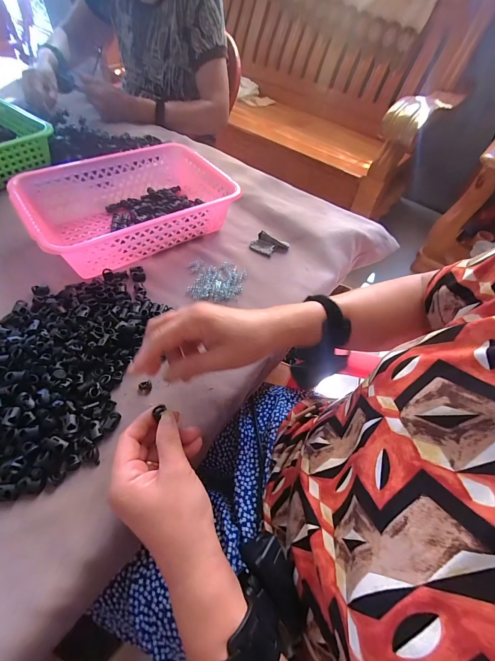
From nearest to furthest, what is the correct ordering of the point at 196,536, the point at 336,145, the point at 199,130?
the point at 196,536, the point at 199,130, the point at 336,145

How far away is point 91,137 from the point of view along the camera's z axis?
0.62m

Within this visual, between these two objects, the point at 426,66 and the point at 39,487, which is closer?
the point at 39,487

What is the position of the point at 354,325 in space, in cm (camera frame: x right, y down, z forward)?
(11.8, -0.5, 32.9)

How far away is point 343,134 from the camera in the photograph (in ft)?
5.01

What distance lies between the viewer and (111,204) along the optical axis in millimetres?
548

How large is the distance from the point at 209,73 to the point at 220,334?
0.85m

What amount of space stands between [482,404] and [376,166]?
3.811ft

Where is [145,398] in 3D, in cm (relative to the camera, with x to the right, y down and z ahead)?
(-11.6, 7.7, 33.4)

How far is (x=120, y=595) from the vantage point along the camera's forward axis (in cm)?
31.5

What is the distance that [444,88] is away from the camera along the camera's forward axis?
48.64 inches

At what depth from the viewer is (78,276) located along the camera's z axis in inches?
17.16

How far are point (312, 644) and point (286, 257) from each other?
467mm

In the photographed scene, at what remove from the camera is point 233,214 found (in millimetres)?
576

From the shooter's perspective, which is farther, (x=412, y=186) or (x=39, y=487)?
(x=412, y=186)

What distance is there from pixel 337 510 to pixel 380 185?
1.15 metres

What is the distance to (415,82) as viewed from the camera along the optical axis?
143.6 cm

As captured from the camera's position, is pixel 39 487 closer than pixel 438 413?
No

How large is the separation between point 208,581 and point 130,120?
0.98 meters

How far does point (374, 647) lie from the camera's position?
0.15 m

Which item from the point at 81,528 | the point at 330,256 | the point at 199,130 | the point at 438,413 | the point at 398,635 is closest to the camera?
the point at 398,635

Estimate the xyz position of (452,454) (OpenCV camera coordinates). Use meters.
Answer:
(0.123, 0.074, 0.178)

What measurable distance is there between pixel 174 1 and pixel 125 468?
1.11 metres
